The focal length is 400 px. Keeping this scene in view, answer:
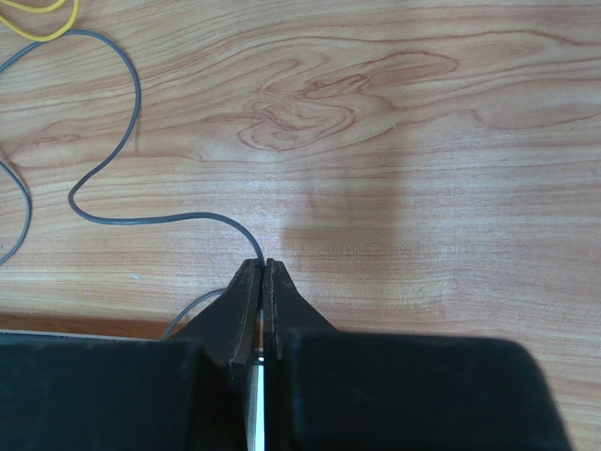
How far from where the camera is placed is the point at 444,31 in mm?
140

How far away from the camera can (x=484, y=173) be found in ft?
0.49

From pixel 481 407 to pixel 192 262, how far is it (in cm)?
16.2

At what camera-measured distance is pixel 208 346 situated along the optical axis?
2.76 inches

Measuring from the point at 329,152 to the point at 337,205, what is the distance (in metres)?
0.02

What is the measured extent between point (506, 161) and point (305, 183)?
0.07 meters

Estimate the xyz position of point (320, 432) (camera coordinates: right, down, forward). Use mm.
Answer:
(1, 15, 29)

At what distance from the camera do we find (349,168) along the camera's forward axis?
0.16 meters

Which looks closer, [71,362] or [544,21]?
[71,362]

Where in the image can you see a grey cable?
(97, 169)

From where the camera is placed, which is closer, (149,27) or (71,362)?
(71,362)

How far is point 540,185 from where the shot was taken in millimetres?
146

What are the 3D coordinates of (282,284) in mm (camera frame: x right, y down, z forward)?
(-5, 16, 113)

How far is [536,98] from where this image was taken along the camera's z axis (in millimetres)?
139

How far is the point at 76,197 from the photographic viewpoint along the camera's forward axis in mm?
186

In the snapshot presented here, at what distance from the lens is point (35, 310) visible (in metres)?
0.21

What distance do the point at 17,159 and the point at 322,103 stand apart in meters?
0.15
